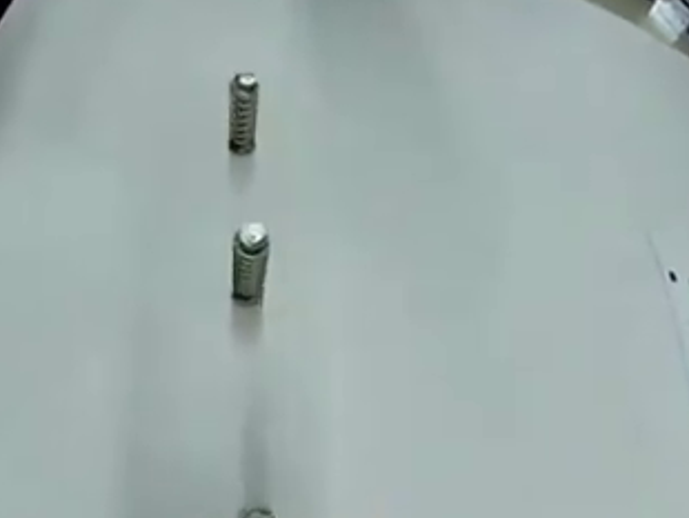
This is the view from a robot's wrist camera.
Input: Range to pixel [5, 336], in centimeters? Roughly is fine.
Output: about 19 cm
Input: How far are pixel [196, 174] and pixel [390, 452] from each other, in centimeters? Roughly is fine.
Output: about 19 cm
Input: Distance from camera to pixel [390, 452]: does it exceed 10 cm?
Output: yes
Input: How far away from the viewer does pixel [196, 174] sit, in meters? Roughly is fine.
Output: about 0.27 m
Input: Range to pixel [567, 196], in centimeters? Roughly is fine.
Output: about 34 cm
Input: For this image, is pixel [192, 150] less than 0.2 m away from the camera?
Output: no
